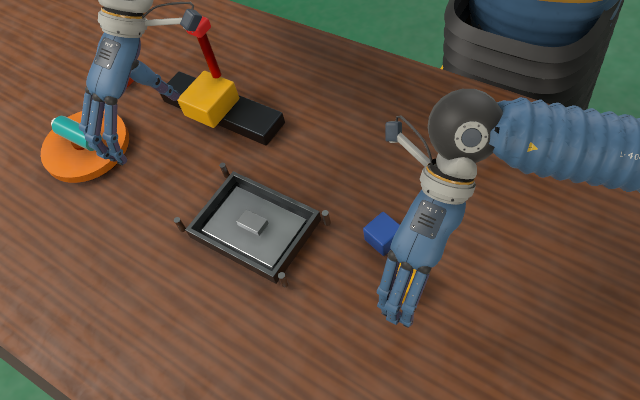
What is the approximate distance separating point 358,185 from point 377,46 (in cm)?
155.5

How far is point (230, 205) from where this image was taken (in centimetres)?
110.4

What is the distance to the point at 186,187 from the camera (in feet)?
3.804

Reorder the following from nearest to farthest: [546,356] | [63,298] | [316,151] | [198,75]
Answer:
[546,356]
[63,298]
[316,151]
[198,75]

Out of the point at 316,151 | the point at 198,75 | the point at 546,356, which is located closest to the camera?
the point at 546,356

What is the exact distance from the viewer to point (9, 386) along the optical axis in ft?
6.226

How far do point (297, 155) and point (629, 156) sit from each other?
64.1 cm

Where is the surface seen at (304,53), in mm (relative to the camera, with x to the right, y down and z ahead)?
(-34, -324, 1322)

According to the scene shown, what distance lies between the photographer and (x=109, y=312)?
3.383ft

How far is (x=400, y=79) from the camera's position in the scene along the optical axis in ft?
4.069

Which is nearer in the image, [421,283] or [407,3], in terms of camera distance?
[421,283]

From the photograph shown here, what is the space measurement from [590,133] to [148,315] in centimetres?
74.2

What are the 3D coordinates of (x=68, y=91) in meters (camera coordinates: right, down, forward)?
(-0.571, -0.247, 1.358)

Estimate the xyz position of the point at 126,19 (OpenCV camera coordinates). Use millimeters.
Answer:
(-262, -245, 810)

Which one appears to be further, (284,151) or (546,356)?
(284,151)

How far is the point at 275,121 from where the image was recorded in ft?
3.872

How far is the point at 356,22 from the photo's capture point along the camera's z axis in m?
2.624

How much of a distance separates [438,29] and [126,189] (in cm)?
176.1

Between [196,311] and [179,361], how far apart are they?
0.286 ft

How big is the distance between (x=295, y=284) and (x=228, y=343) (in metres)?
0.146

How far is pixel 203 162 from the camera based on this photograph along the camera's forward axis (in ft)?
3.899

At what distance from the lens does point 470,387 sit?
0.881 m

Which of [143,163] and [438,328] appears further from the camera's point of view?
[143,163]
